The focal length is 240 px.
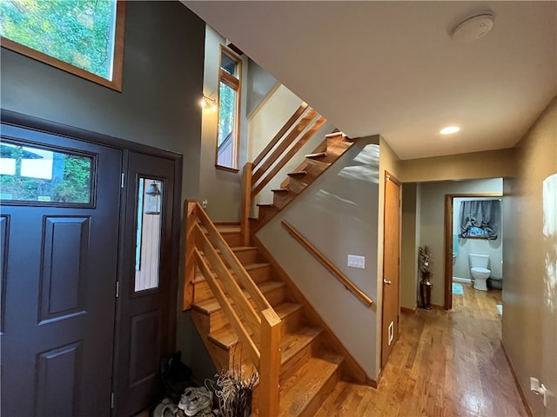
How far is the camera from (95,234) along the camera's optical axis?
167 centimetres

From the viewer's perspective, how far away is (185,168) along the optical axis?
223cm

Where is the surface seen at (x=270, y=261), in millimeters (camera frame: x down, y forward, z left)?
(684, 3166, 107)

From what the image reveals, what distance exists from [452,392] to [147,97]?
3.76m

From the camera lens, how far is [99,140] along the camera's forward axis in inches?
65.6

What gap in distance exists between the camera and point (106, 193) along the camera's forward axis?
5.67ft

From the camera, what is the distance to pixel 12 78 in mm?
1335

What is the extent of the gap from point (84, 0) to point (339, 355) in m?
3.71

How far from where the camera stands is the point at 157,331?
2014 millimetres

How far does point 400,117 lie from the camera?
2008 millimetres

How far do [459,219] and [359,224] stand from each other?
19.1 feet

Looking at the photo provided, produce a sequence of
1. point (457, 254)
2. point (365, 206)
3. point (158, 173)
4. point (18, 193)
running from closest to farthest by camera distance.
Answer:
point (18, 193), point (158, 173), point (365, 206), point (457, 254)

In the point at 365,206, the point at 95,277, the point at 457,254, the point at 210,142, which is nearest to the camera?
the point at 95,277

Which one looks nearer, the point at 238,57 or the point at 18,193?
the point at 18,193

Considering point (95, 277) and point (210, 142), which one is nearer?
point (95, 277)

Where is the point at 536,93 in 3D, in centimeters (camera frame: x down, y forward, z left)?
(-75, 158, -167)

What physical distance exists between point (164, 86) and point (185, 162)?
64cm

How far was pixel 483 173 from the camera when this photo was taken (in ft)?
9.48

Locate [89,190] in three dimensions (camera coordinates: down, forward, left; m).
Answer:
(-0.12, 1.66, 1.29)

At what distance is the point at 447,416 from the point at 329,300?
1295 millimetres

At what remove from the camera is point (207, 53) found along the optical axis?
3783 millimetres

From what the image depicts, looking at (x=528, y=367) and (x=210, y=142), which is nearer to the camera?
(x=528, y=367)

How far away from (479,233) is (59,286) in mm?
8120
